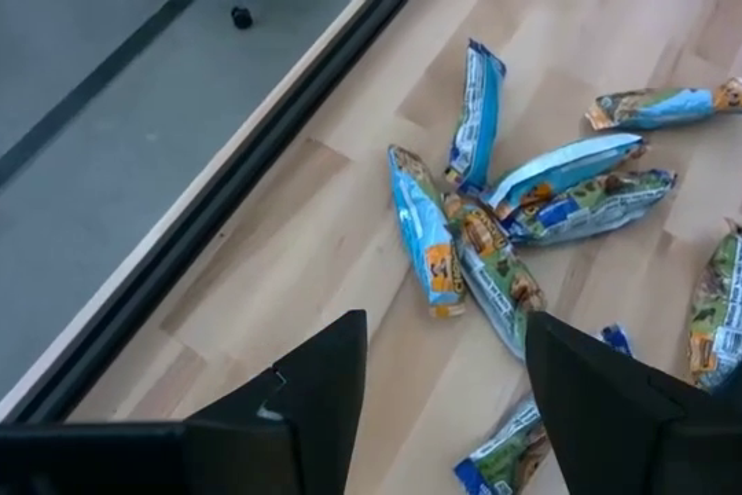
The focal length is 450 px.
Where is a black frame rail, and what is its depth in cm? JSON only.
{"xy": [65, 384], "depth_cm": 26.7}
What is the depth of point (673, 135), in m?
0.349
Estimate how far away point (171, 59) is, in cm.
141.9
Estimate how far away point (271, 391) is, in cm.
6.6
